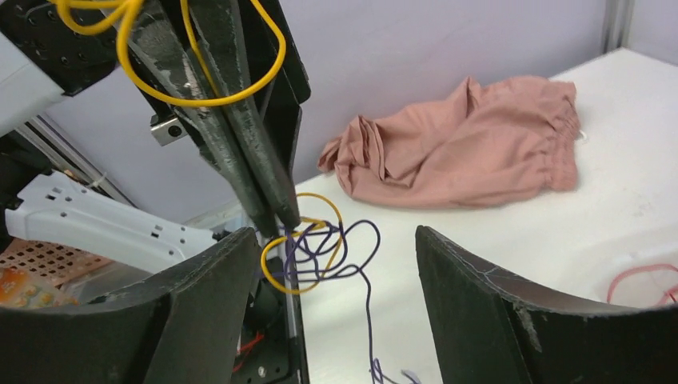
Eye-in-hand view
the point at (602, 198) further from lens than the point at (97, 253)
Yes
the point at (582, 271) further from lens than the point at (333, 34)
No
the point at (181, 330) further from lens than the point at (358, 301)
No
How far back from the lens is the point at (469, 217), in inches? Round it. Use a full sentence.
Measured from the camera, the point at (469, 217) is 20 inches away.
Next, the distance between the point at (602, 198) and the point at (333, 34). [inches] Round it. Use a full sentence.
The Euclidean distance from the point at (602, 198) to the point at (333, 34) measures 18 inches.
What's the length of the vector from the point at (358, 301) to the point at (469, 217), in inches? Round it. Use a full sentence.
The vector from the point at (358, 301) to the point at (469, 217) has a length of 8 inches.
